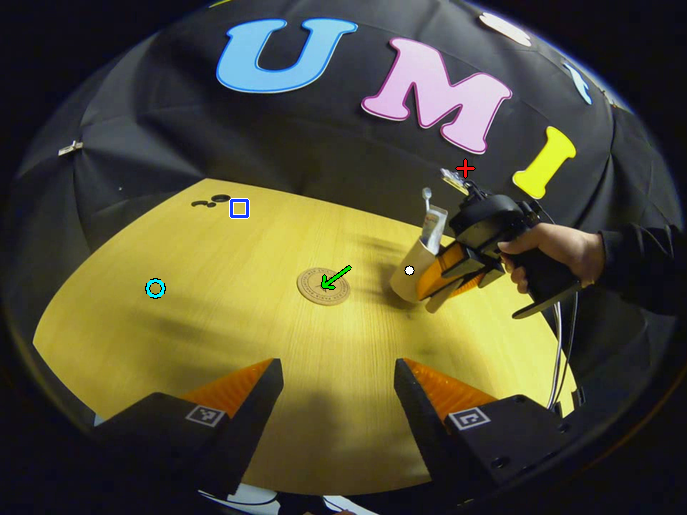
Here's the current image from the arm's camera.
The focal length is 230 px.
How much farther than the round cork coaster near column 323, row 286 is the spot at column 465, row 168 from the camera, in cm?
Roughly 15.6 centimeters.
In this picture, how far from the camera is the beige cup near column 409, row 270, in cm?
Somewhere near 34.4 centimeters.
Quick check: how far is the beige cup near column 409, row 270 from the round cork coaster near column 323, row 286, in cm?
I'd say 14.3 centimeters.
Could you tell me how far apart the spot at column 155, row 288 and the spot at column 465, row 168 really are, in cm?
Best guess: 76.2 centimeters.
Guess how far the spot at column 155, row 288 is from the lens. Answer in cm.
Depth: 26.0 centimeters.
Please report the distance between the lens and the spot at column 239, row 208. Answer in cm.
That's 51.3 centimeters.
